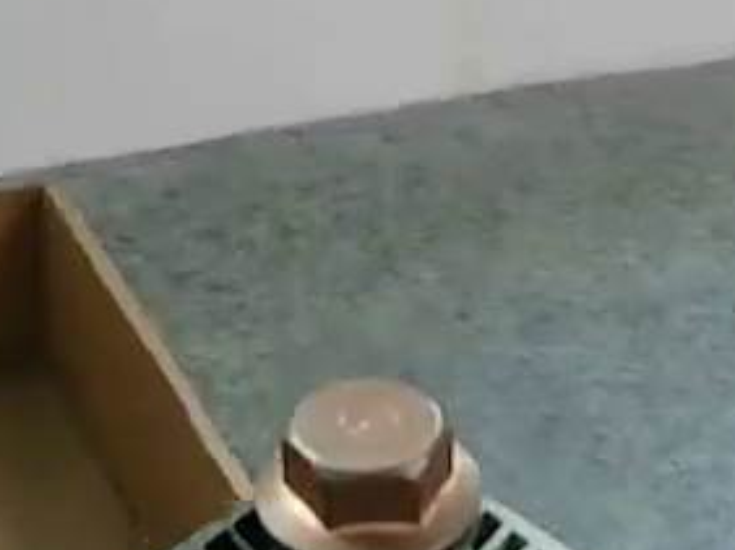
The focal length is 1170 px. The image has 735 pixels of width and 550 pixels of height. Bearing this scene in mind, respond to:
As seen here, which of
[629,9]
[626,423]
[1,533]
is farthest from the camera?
[629,9]

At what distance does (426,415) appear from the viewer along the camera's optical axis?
0.373ft

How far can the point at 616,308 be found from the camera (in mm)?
450

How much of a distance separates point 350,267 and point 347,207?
0.044 meters

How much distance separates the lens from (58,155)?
46.1cm

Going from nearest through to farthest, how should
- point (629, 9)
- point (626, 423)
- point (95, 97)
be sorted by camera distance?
point (626, 423)
point (95, 97)
point (629, 9)

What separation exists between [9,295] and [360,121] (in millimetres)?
227

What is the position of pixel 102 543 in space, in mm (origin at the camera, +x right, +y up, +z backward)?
(-74, -75, -326)

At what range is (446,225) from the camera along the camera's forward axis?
1.580 feet

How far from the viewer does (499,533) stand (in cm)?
11.3

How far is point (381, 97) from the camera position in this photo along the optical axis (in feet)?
1.744

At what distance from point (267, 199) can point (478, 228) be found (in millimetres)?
87

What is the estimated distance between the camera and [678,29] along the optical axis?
2.012ft

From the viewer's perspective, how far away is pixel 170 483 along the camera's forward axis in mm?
308

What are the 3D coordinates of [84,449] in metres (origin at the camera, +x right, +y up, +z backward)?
(-0.085, -0.053, -0.354)

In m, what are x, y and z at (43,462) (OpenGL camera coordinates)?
(-0.095, -0.055, -0.346)

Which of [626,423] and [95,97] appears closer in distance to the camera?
[626,423]

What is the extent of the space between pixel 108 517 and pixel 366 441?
24.1 cm

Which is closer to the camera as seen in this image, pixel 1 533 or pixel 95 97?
pixel 1 533

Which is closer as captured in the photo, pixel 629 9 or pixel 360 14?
pixel 360 14

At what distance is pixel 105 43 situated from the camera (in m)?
0.443

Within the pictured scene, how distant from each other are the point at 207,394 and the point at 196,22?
158 mm

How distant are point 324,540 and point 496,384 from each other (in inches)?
11.69
